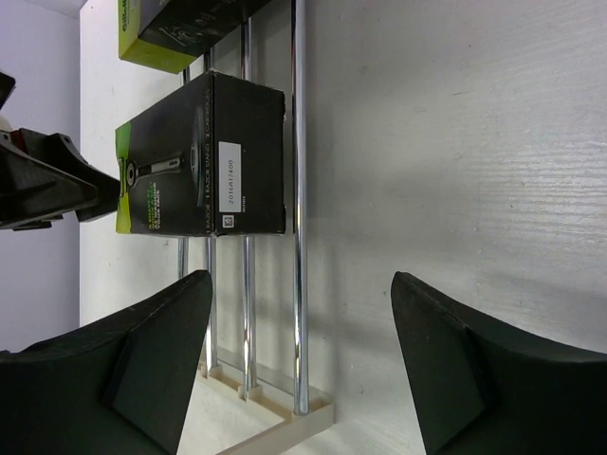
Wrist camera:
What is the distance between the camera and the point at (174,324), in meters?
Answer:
0.106 meters.
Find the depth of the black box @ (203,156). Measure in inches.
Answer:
8.7 inches.
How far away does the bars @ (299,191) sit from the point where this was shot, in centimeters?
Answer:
24.3 centimeters.
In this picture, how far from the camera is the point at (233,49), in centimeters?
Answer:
34.1 centimeters.
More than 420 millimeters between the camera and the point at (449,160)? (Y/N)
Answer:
N.
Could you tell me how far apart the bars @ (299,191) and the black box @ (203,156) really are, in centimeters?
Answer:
6.4 centimeters.
